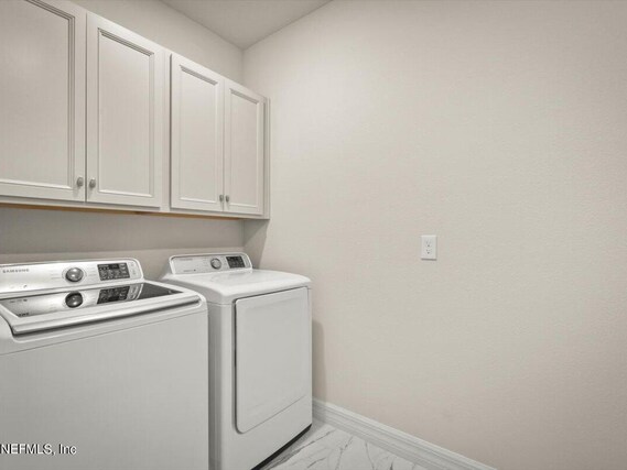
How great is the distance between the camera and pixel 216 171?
1981 millimetres

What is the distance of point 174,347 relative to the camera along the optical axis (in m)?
1.32

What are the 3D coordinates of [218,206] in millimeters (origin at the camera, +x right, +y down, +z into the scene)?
(-580, -175, 1997)

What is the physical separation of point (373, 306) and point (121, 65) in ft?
5.85

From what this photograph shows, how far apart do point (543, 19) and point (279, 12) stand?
1.48 meters

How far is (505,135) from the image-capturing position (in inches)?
57.9

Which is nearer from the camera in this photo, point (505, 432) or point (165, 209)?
point (505, 432)

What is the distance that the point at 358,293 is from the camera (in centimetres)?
195

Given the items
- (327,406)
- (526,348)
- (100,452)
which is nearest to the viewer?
(100,452)

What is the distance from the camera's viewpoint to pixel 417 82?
1717mm

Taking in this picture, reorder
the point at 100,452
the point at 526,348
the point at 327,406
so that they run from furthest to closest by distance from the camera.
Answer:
the point at 327,406 > the point at 526,348 > the point at 100,452

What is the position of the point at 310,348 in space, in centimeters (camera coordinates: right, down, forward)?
(-2, 68, 196)

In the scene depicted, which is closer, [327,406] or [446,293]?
[446,293]

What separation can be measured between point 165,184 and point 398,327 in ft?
4.84

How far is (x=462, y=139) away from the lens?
5.20 ft

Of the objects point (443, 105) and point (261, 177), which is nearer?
point (443, 105)

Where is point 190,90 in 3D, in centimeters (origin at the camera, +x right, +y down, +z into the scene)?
(-70, -81, 184)

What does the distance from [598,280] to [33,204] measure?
88.8 inches

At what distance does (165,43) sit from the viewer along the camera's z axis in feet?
6.59

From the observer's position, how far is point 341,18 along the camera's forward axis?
2.00 metres

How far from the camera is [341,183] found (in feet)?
6.58

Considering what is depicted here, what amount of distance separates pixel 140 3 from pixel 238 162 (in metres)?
1.04

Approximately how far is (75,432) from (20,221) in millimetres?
1011
